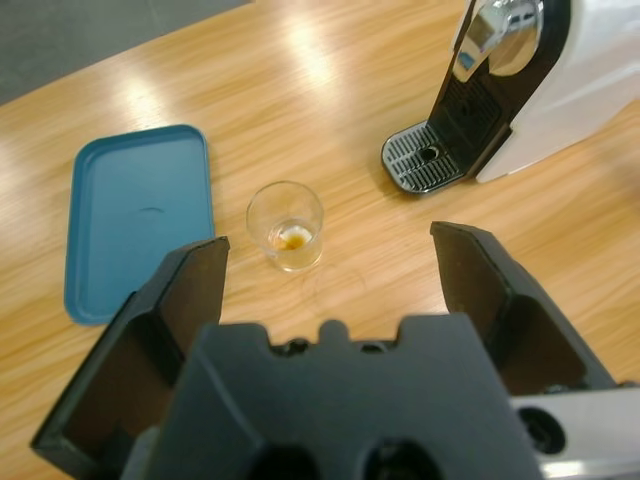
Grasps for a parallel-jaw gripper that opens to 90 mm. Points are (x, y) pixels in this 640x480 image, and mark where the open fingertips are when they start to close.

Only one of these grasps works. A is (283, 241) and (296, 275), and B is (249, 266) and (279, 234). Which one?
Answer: A

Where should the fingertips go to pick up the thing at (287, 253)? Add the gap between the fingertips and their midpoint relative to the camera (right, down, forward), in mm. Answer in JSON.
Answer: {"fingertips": [[292, 240], [306, 275]], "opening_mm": 40, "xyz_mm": [-27, -2, 300]}

